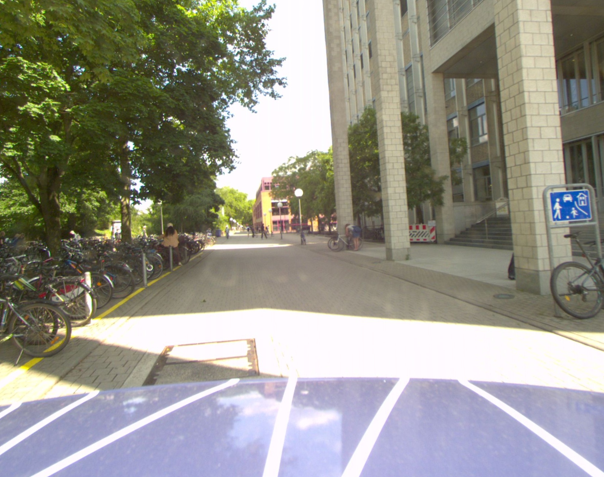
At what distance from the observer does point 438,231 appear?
1749 cm

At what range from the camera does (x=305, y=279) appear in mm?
9363

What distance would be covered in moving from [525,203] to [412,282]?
3170 mm

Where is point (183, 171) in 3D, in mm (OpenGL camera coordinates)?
(-3884, 2201, -10621)

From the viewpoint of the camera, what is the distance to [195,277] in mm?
10184

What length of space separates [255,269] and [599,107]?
16.2 m

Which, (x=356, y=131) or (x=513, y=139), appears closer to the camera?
(x=513, y=139)

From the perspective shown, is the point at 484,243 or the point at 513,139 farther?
the point at 484,243

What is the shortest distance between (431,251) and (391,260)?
16.7ft

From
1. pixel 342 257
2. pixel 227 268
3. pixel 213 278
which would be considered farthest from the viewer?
pixel 342 257

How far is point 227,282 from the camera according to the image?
916cm

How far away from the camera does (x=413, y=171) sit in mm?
17511

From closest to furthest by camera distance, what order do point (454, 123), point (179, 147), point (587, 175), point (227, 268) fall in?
point (179, 147), point (227, 268), point (587, 175), point (454, 123)

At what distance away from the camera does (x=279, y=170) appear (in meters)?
55.3

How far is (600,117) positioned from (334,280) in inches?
574

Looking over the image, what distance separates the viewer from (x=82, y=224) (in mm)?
30176

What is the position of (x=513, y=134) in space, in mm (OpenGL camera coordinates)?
(3640, 1788, -5667)

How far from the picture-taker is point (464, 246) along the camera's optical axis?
51.3ft

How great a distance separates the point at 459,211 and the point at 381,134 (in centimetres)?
864

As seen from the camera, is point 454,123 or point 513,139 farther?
point 454,123

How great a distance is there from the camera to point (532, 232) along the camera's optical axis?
5530mm

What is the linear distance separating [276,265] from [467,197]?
1703 cm

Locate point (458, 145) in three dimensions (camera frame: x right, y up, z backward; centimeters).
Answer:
(917, 545, -1927)
